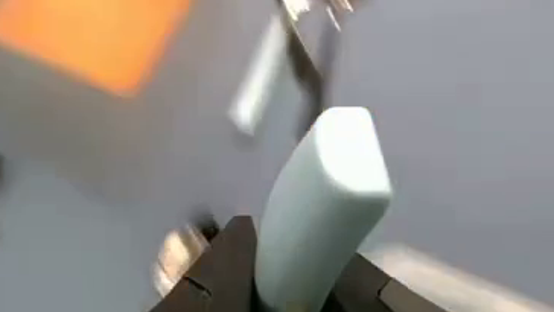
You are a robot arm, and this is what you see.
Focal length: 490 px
From where the picture was taken, the surface at column 541, row 248 is about twenty-eight centimetres away.
From where the picture was taken, the surface at column 530, row 300 is about twenty-seven centimetres away.
From where the picture was taken, the surface at column 346, row 229 is about six centimetres away.
